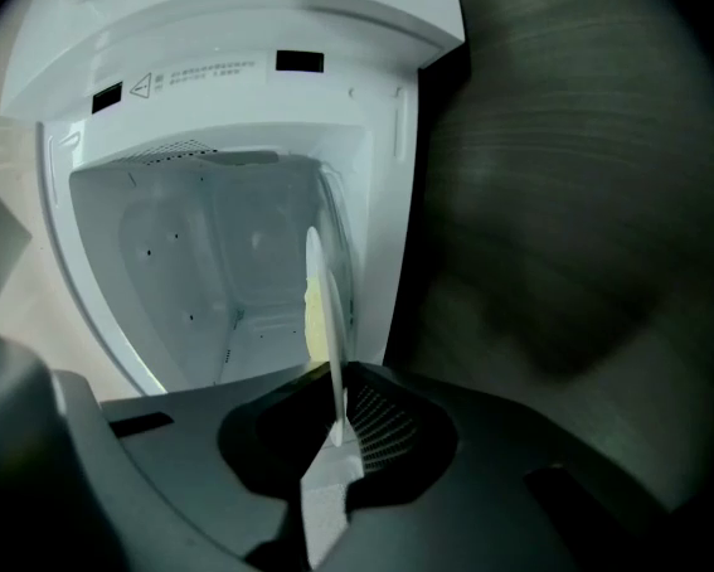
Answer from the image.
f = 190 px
Input: nearer the camera? the spot at pixel column 364, row 430 or the spot at pixel column 393, row 437
Output: The spot at pixel column 393, row 437
Input: i need the depth for the spot at pixel column 369, row 440
Output: 9.1 centimeters
Input: Tell me the distance between the camera and the spot at pixel column 372, row 434.
Output: 8.8 centimeters
Input: The spot at pixel column 369, row 440 from the spot at pixel column 372, row 434, distance?
Output: 0.7 centimeters
